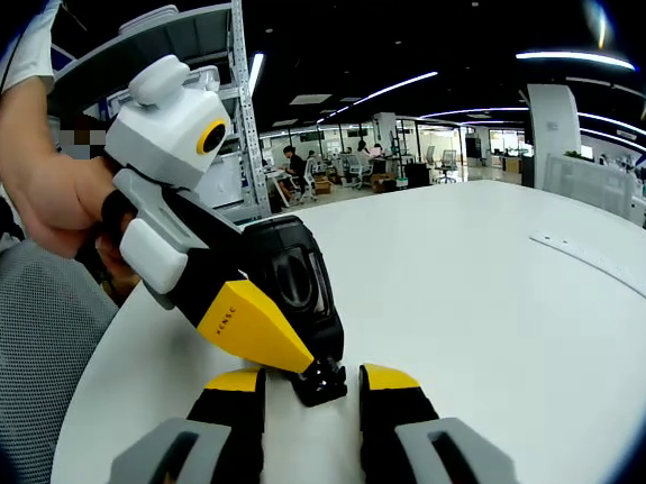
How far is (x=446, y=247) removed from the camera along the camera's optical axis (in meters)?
0.270

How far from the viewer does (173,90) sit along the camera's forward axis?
0.096 m

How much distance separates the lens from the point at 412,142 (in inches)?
204.95

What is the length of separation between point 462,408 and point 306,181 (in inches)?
178.21

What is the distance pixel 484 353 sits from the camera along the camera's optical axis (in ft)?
0.376

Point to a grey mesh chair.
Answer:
[18,348]

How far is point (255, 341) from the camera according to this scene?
0.086 meters

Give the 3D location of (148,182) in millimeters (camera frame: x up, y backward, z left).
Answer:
(35, -103, 96)

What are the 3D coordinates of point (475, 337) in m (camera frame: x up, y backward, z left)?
(-0.064, -0.130, -0.106)

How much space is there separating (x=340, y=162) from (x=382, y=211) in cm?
516.1

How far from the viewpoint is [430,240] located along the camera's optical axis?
0.975 feet

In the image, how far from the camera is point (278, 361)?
0.088 m

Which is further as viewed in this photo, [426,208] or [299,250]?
[426,208]

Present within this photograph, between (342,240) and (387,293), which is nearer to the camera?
(387,293)

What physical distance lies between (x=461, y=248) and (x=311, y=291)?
0.750 ft

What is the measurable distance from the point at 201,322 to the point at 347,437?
0.287ft

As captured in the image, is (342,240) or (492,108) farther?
(492,108)

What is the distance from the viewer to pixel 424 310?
0.170 metres
